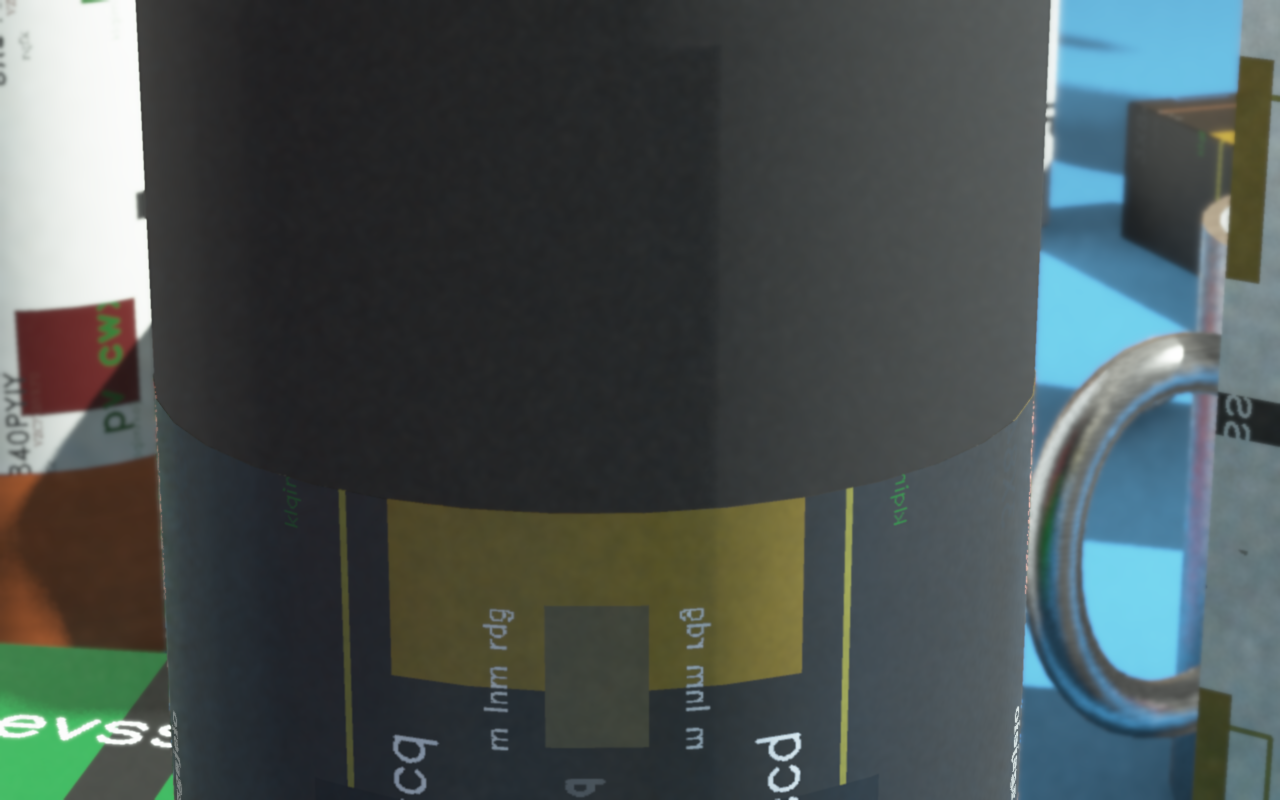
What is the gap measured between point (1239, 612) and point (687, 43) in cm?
23.0

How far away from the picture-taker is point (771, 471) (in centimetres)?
23.4

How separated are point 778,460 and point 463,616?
2.7cm

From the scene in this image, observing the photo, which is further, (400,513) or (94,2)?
(94,2)

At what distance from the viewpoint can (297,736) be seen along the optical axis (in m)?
0.25

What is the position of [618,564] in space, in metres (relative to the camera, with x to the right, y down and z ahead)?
(-0.002, 0.012, 0.234)

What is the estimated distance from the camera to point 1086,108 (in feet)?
3.39

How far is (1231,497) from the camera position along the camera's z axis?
0.43 meters

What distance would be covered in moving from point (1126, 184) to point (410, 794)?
0.65 m

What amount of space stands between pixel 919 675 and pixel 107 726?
18.7 cm

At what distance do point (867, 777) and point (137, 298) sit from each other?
34.3 centimetres

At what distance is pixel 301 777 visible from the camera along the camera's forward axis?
24.8cm

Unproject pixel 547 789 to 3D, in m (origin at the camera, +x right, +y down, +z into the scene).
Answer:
(-0.007, 0.030, 0.240)

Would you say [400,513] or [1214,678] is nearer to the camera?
[400,513]

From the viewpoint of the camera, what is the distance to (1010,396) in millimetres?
252

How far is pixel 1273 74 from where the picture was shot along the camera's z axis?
0.41m

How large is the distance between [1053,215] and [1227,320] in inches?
19.04

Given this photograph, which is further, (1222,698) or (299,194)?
(1222,698)

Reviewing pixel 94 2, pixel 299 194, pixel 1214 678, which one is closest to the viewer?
pixel 299 194

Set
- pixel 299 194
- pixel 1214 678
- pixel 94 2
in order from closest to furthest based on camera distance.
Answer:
1. pixel 299 194
2. pixel 1214 678
3. pixel 94 2

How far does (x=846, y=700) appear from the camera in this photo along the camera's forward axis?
0.24 metres

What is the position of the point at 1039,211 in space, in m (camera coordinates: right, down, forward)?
(0.033, -0.016, 0.254)

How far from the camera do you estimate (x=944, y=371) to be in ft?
0.79
